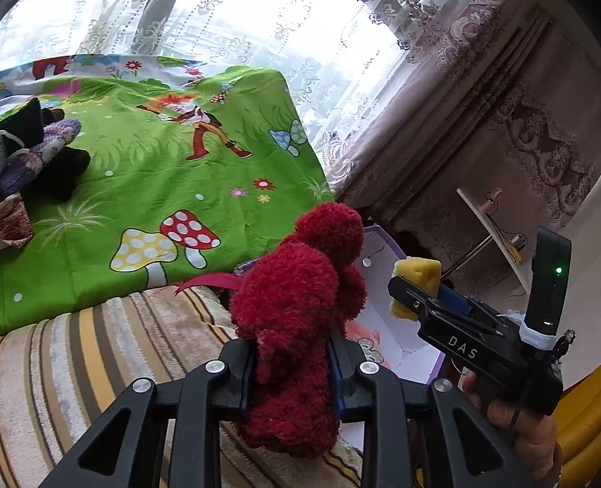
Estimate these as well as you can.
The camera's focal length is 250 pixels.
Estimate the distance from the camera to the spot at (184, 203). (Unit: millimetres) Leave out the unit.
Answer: 252
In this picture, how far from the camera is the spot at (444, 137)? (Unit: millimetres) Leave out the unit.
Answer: 1314
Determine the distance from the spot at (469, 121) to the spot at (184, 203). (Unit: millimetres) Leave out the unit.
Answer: 1669
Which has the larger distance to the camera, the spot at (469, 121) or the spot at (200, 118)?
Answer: spot at (469, 121)
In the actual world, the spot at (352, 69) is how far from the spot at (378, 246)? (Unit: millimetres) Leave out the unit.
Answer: 789
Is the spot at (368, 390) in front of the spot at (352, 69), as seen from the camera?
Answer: yes
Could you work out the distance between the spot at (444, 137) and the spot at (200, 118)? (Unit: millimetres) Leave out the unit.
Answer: 1529
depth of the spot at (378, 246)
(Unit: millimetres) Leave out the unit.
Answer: 447
